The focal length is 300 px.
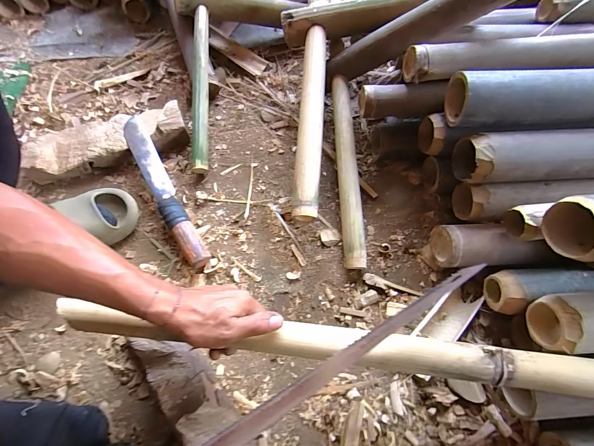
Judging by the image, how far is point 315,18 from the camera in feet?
1.781

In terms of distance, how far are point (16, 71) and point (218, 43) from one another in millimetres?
459

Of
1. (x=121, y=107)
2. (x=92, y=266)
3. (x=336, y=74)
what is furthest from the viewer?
(x=121, y=107)

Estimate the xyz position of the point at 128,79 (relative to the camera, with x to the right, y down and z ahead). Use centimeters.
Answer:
(-38.1, -32.3, 68.0)

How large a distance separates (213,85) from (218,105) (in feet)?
0.129

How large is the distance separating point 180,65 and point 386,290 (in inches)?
26.20

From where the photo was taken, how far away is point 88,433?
39.8 centimetres

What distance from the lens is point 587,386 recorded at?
1.069 ft

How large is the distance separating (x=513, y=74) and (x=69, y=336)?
2.462 feet

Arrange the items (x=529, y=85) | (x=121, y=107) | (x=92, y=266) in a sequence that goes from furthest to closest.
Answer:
(x=121, y=107), (x=529, y=85), (x=92, y=266)

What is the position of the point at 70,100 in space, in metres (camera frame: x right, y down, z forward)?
(-0.493, -0.265, 0.655)

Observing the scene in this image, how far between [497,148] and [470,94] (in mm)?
82

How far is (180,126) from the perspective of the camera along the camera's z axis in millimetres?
586

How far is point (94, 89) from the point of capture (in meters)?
0.670

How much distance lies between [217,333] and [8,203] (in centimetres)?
21.7

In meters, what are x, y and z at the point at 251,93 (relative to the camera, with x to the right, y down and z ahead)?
(-0.100, -0.289, 0.671)

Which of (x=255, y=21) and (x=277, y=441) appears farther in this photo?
(x=255, y=21)

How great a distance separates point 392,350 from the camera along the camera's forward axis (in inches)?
13.37

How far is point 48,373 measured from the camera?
433 millimetres

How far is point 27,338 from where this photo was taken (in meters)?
0.464

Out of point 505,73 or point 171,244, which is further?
point 171,244

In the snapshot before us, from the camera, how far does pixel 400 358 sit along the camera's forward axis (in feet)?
1.104

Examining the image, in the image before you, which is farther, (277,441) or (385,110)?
(385,110)
